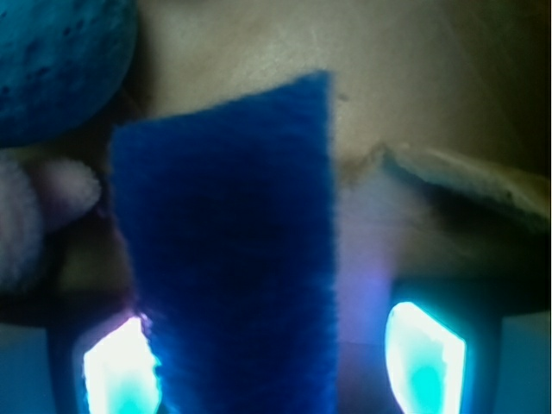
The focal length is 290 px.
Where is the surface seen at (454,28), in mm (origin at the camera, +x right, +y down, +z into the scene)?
(39, -37, 53)

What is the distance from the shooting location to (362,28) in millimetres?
54

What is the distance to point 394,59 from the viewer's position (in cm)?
5.5

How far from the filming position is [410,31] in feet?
0.177

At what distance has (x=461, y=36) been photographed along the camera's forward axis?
54 mm

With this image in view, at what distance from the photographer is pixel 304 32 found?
55 millimetres

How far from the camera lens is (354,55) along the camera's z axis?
0.055m

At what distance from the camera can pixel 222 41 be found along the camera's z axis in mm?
55

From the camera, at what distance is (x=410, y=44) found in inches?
2.14

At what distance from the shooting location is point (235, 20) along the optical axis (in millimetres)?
54

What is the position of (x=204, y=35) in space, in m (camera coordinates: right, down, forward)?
(-0.011, -0.034, 0.054)

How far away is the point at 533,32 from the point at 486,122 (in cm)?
2.4

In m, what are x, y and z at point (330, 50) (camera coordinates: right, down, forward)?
(0.014, -0.032, 0.055)

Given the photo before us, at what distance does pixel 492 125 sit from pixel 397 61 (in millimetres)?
24

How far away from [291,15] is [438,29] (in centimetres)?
3.0

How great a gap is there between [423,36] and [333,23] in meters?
0.018
